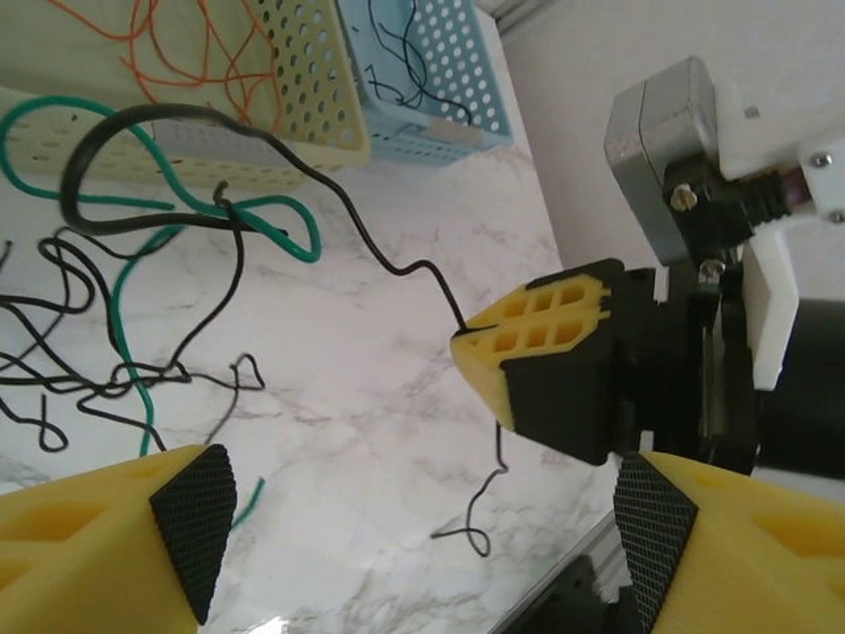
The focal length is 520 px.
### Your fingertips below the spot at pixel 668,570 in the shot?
No.

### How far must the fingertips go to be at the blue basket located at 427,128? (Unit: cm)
About 34.7 centimeters.

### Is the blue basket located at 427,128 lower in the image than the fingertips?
No.

